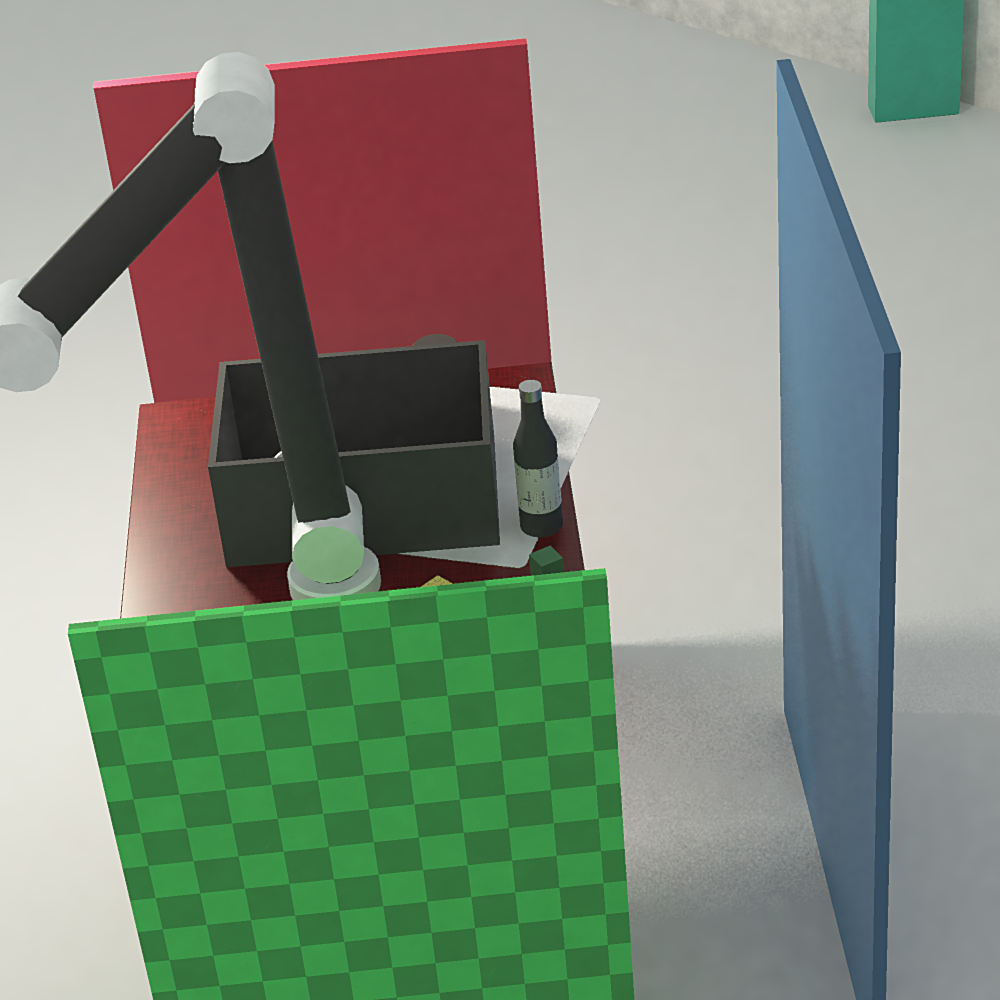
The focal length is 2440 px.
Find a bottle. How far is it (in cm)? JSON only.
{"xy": [536, 467], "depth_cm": 330.6}
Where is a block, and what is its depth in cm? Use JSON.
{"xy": [545, 562], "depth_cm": 327.6}
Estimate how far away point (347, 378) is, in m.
3.50
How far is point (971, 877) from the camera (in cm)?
384.5
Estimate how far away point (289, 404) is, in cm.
310.1
